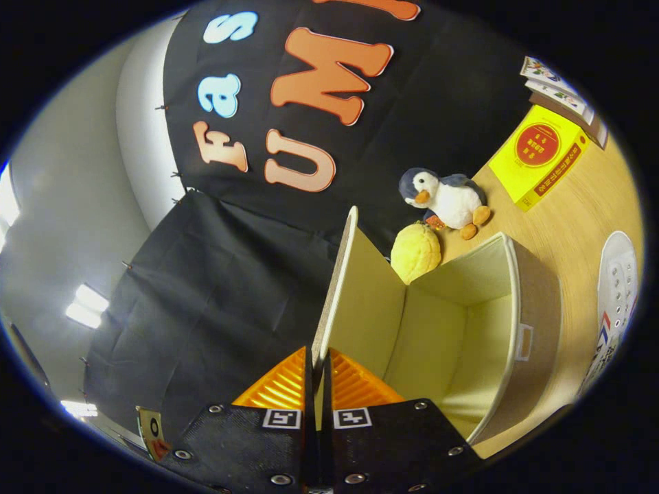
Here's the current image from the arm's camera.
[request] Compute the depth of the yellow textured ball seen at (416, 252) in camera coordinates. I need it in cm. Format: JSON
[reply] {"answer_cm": 54.4}
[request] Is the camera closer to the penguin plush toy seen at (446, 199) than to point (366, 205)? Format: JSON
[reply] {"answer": true}
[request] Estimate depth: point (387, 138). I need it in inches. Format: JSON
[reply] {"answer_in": 24.3}
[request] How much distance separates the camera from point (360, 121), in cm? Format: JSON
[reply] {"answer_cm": 59.4}
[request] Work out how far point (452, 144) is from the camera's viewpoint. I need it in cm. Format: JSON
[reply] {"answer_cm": 54.4}
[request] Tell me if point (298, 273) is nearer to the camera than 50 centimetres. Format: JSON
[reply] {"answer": false}
